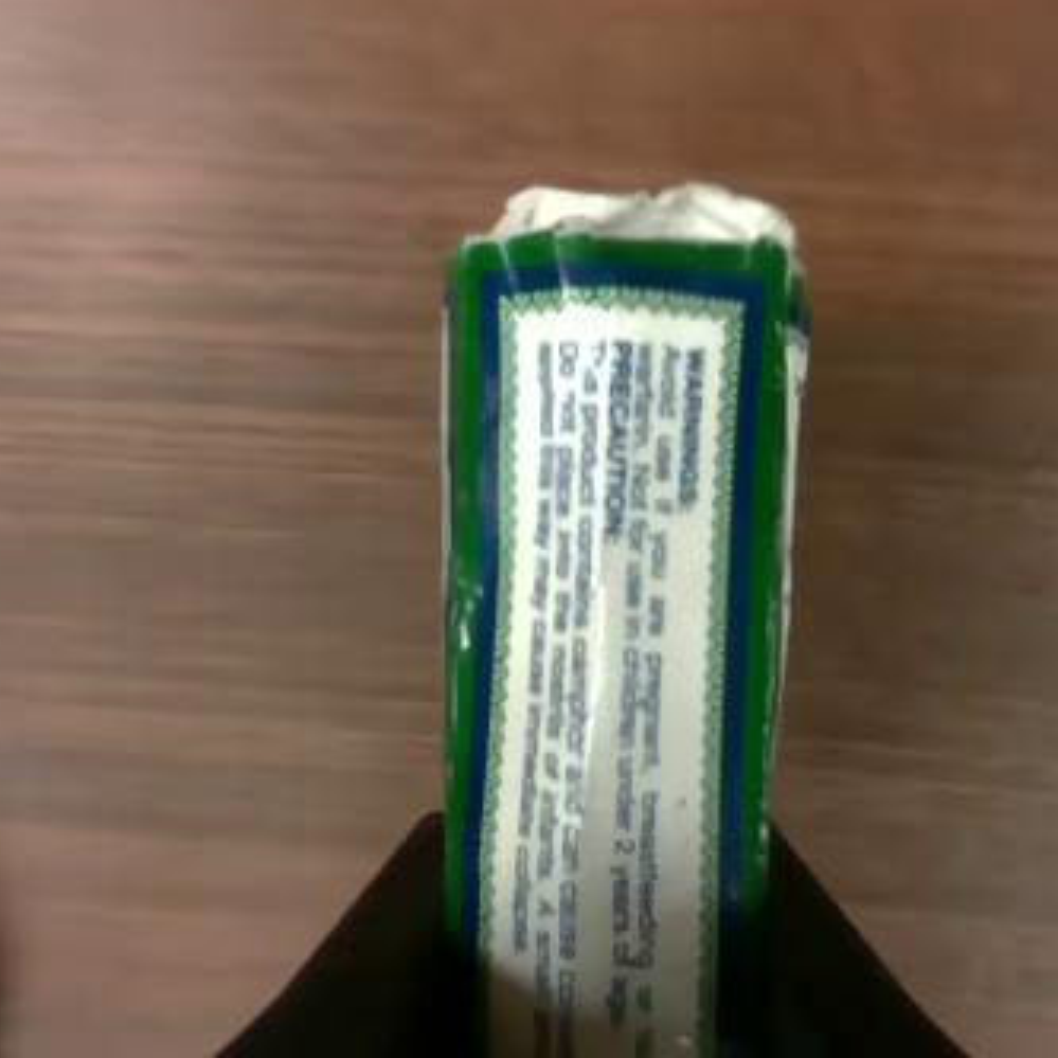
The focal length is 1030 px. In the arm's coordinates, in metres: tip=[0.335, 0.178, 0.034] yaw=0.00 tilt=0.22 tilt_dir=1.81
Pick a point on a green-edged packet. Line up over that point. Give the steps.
Green-edged packet: pixel (617, 646)
Spot straight below the gripper: (598, 861)
Error right in the picture: about 0.003 m
Error up in the picture: about 0.029 m
Picture right, in the arm's axes = (cos(yaw), sin(yaw)) = (cos(0.00), sin(0.00)) = (1.000, 0.000)
Picture up, in the arm's axes = (-sin(yaw), cos(yaw)) = (0.000, 1.000)
Move = error right * picture right + error up * picture up = 0.003 * (1.000, 0.000) + 0.029 * (0.000, 1.000) = (0.003, 0.029) m
Goal = tip + move = (0.335, 0.178) + (0.003, 0.029) = (0.338, 0.207) m
Distance to move = sqrt(0.003^2 + 0.029^2) = 0.029 m
Already lined up (within 0.02 m)? 0.029 >= 0.02, so no
